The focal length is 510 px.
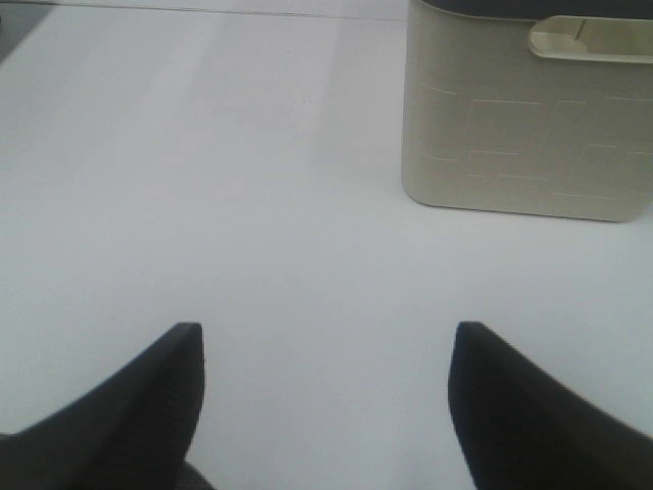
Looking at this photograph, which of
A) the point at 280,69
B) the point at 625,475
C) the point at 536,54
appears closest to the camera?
the point at 625,475

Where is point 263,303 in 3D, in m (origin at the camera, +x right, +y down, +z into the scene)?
(-0.050, 0.060, 0.401)

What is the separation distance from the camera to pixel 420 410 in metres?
0.349

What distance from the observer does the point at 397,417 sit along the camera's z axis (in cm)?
34.7

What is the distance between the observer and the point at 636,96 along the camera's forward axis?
1.113 feet

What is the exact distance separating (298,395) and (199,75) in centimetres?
39.8

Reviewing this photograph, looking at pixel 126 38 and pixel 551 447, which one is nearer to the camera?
pixel 551 447

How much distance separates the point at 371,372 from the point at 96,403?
0.994 feet

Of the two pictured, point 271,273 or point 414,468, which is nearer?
point 414,468

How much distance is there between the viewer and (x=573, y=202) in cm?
43.4

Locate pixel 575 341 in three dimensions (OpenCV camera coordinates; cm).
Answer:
(18.4, 8.4, 38.1)

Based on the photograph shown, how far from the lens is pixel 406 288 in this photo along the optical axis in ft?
1.348

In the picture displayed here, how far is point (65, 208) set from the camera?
0.464 metres

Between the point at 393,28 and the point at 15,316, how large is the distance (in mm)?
528

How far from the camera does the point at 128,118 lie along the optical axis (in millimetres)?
543

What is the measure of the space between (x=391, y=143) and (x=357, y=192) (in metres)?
0.077

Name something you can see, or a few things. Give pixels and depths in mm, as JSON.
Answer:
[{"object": "pale handle", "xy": [587, 38], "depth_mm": 554}]

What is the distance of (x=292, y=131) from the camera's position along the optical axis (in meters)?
0.532
